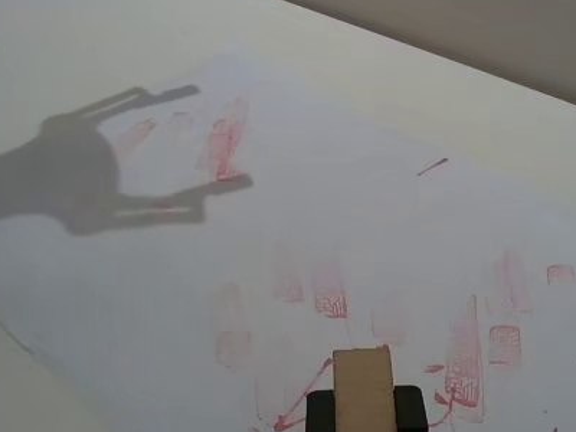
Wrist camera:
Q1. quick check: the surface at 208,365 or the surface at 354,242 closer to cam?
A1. the surface at 208,365

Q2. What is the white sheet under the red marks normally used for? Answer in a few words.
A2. Writing, drawing or printing on

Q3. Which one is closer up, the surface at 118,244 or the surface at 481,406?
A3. the surface at 481,406

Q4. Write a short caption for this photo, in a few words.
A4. Robot gripper over ink-marked paper

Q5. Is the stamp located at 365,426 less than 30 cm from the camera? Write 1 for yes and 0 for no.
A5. 1

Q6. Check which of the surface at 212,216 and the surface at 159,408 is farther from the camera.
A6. the surface at 212,216

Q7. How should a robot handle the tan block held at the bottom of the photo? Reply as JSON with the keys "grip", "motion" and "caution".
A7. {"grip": "hold firmly by its opposite sides", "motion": "move slowly and lift straight up from the surface", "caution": "avoid dragging it, as this could smear red ink"}

